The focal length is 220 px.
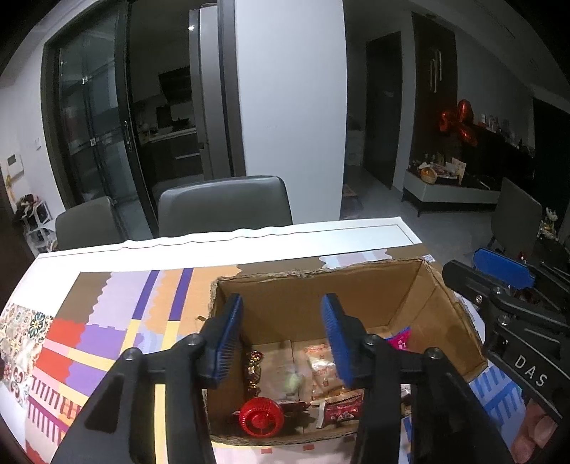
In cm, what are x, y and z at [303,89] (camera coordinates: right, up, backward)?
(11.2, 81.8, -95.8)

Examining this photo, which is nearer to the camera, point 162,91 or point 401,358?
point 401,358

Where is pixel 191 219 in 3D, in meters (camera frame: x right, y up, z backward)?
(-0.248, 0.064, -0.560)

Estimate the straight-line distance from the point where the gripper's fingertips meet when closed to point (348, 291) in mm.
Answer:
121

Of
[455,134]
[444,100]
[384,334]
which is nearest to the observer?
[384,334]

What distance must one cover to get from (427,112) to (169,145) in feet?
11.061

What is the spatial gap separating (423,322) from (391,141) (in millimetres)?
2790

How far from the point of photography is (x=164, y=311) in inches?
13.65

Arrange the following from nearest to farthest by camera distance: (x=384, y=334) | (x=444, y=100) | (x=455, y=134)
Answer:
(x=384, y=334) → (x=444, y=100) → (x=455, y=134)

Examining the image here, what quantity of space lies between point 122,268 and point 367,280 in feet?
1.795

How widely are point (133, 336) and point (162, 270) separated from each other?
0.178 metres

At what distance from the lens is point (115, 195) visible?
4.189 feet

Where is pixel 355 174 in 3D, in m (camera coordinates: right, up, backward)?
(1.069, 1.010, -2.996)

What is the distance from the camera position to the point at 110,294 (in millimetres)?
372

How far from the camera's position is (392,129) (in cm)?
223.1

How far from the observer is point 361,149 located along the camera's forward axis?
10.203 feet

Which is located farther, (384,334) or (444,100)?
(444,100)

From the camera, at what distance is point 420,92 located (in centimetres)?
150.8

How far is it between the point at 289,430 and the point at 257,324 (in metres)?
0.145

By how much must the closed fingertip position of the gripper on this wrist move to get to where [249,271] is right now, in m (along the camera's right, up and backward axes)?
(-0.065, -0.023, -0.300)

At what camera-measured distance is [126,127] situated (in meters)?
0.987

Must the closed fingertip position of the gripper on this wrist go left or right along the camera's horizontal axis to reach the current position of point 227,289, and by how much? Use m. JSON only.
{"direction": "left", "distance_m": 0.053}

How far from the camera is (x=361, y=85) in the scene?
254.2 cm

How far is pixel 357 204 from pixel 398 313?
159.1 centimetres

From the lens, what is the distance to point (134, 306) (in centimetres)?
35.2

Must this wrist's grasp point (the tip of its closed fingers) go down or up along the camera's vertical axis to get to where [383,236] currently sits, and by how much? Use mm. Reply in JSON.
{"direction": "up", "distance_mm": 52}

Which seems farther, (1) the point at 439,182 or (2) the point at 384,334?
(1) the point at 439,182
